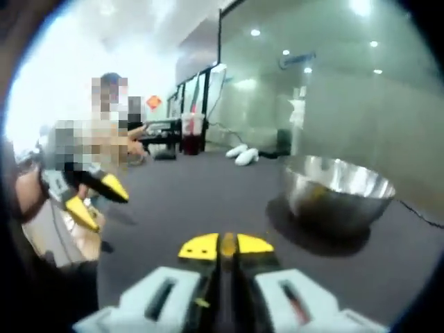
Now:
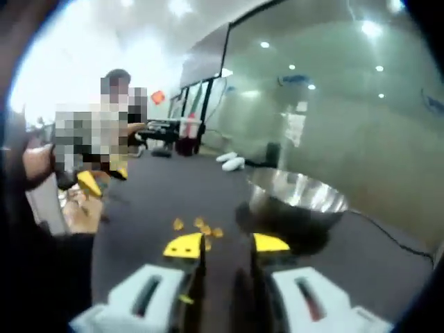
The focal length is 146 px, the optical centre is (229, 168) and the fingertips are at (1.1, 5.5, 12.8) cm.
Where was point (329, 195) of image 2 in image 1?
[368, 180]
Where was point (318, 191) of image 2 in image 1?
[355, 177]
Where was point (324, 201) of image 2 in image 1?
[366, 187]
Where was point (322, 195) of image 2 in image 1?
[363, 180]
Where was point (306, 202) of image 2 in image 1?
[346, 190]
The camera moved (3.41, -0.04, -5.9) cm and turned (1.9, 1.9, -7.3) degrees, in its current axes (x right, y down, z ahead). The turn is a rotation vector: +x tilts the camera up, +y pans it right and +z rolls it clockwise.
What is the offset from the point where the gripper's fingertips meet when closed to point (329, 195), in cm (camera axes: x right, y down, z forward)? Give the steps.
In image 1: (368, 180)
Lens distortion: too large to triangulate
Estimated depth ~ 24.7 cm
Right of the camera ~ 20.7 cm
Down from the camera ~ 5.5 cm
Offset = (right, down, depth) - fingertips = (20.7, 5.5, 24.7) - (1.1, 5.5, 12.8) = (19.6, 0.0, 11.9) cm
If I closed now, would that point be between the fingertips? no
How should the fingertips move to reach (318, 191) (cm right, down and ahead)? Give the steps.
In image 1: (355, 177)
Lens distortion: too large to triangulate
Estimated depth ~ 27.5 cm
Right of the camera ~ 19.5 cm
Down from the camera ~ 5.1 cm
Offset = (right, down, depth) - fingertips = (19.5, 5.1, 27.5) - (1.1, 5.5, 12.8) = (18.4, -0.4, 14.7) cm
If I closed now, would that point be between the fingertips? no
